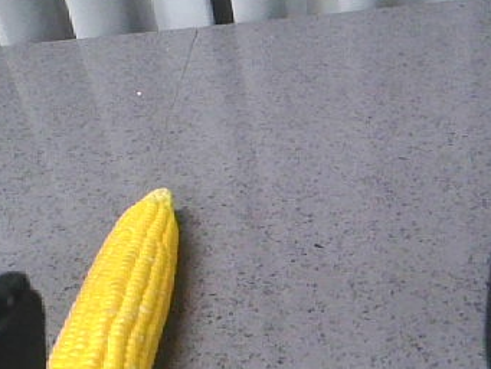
From this vantage point, how far off is the corn in cm? A rough figure will do. -> 32 centimetres.
pointing at the corn: required horizontal and vertical move
(in cm) A rough figure will do. -> Left by 7 centimetres / down by 14 centimetres.
